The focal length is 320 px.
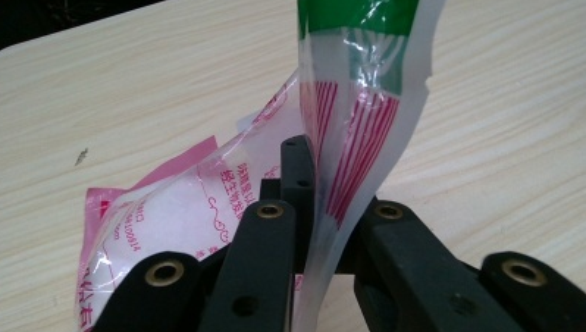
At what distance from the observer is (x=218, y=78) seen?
0.267 meters

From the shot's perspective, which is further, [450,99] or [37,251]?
[450,99]

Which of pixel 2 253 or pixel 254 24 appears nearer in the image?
pixel 2 253

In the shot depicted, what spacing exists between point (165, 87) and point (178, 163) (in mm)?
93

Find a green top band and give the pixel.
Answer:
(362, 11)

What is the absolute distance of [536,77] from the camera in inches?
8.91

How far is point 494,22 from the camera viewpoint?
10.69 inches

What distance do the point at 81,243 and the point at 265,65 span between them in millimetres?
186

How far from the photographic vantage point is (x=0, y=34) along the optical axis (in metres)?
1.032

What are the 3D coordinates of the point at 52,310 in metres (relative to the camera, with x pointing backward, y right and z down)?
(-0.166, -0.127, 0.076)

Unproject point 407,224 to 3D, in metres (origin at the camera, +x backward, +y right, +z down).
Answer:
(-0.073, 0.026, 0.013)

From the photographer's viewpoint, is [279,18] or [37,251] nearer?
[37,251]

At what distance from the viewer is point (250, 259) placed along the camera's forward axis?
6.0cm

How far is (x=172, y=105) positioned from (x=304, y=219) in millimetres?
204

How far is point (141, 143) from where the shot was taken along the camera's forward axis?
0.762 ft

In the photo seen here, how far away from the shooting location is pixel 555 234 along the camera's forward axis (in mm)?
160

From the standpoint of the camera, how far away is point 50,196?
21.2 cm

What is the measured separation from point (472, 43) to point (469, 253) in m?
0.184
